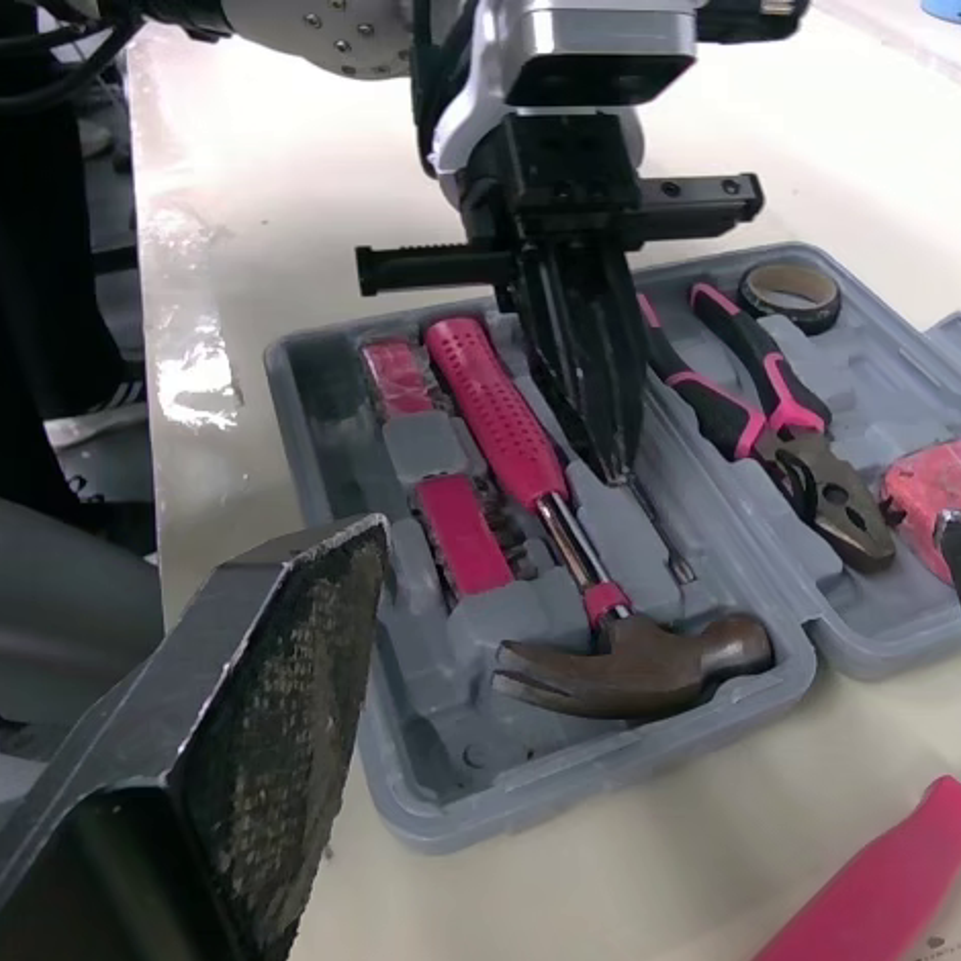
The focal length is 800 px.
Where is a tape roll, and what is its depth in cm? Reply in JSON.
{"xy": [798, 291], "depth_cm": 33.7}
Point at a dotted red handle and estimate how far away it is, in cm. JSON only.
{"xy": [512, 438], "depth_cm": 26.4}
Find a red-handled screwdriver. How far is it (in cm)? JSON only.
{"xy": [876, 908], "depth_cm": 17.8}
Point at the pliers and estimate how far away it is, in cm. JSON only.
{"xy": [820, 485], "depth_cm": 25.7}
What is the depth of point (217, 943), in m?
0.06
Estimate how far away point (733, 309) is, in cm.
32.2
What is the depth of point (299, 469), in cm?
25.0
